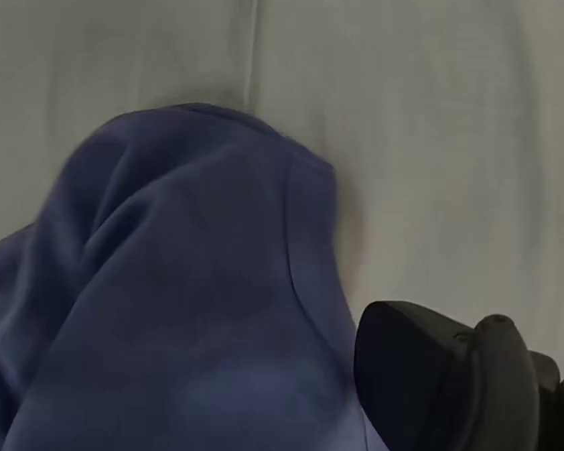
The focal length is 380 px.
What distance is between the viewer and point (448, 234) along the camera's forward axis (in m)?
0.130

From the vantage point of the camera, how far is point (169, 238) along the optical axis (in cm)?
9.4

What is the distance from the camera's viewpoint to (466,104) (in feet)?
0.436

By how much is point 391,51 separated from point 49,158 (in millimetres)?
136

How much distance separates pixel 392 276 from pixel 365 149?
43 mm

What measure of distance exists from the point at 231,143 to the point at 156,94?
42mm

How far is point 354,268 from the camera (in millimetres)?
127

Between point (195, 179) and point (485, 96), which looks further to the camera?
point (485, 96)

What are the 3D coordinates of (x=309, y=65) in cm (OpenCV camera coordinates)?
(1.2, -5.6, 12.8)

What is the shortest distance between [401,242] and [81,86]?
0.425 ft

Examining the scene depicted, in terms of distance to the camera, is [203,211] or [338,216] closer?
[203,211]

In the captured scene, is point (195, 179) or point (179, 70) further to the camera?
point (179, 70)

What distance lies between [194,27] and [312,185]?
74 mm

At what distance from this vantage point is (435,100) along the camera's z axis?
0.132 metres

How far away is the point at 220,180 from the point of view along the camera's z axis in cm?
10.1

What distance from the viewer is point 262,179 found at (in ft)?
0.351

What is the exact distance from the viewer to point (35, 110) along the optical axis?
120 mm

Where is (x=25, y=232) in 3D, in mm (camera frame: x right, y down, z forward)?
(-89, 7, 114)

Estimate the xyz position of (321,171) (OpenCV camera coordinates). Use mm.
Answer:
(13, -16, 119)

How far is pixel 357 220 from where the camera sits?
0.128m

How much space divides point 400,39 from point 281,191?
0.078 metres
